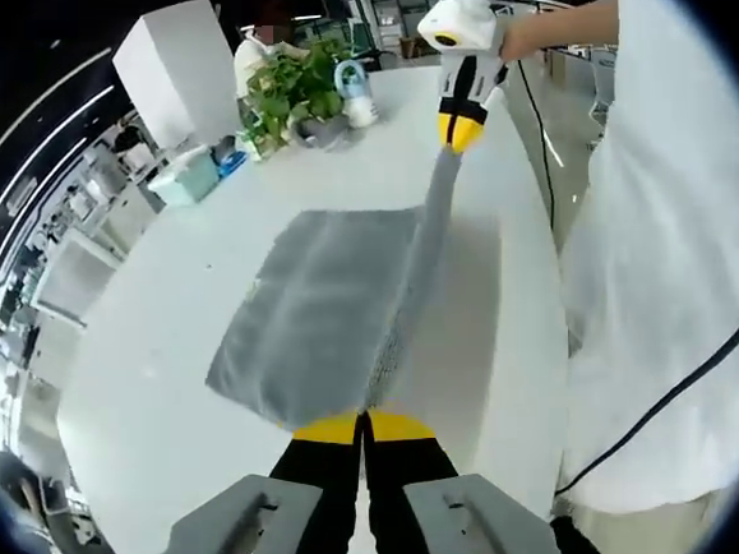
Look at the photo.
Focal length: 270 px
straight-line distance the small teal box at <184, 180> to the white table at <167, 361> ... 54.7 cm.
straight-line distance the grey towel at <320, 310> to the green plant at <295, 93> ... 59.9 cm.
straight-line distance pixel <234, 215> to pixel <253, 135> ... 28.2 cm.
